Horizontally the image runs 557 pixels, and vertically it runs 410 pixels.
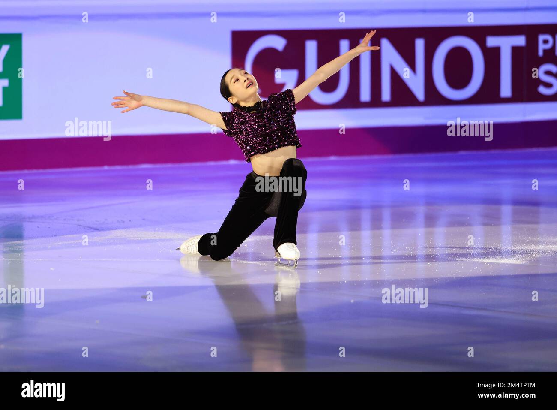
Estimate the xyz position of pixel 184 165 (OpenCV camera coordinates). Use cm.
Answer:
(-117, -49, 2200)

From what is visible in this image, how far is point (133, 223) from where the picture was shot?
43.7 ft

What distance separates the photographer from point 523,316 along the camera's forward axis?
7.76m

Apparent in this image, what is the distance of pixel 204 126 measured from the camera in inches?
869

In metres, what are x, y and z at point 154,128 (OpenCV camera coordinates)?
(-1.52, -0.93, 21.66)

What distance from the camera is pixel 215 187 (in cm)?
1777

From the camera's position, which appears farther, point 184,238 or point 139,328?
point 184,238

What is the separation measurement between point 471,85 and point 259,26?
11.2 feet

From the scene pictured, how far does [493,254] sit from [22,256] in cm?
286

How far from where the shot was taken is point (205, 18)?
869 inches

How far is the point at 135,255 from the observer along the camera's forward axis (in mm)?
10844

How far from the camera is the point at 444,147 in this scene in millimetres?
24234

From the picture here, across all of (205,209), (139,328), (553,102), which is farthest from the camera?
(553,102)

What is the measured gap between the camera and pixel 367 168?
21000 mm

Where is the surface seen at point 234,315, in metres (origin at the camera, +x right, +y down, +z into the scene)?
(-0.20, 0.49, 7.91)

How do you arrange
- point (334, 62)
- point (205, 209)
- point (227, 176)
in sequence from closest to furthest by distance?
point (334, 62) < point (205, 209) < point (227, 176)

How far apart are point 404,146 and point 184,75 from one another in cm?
358

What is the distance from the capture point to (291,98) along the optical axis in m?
10.6

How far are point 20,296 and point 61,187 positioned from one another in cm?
928

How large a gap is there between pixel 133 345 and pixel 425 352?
1.17m

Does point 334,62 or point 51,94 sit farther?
point 51,94

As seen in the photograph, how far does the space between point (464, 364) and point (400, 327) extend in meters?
1.03
